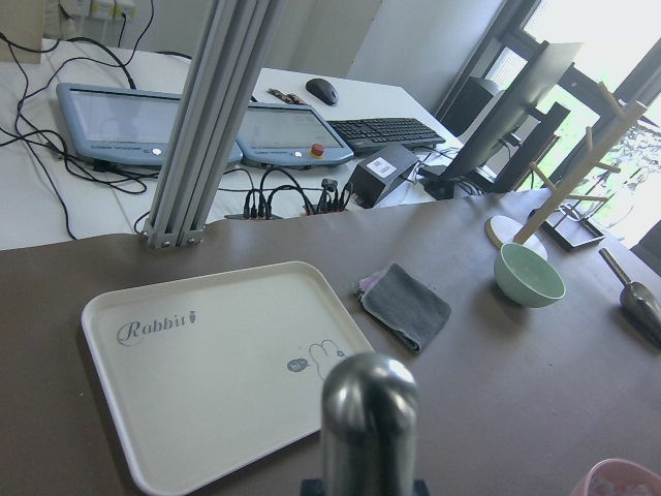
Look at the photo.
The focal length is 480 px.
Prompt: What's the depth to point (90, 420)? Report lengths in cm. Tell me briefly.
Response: Close to 41.9 centimeters.

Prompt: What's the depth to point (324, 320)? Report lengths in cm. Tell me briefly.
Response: Close to 62.2 centimeters.

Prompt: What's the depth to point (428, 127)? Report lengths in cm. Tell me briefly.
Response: Close to 152.8 centimeters.

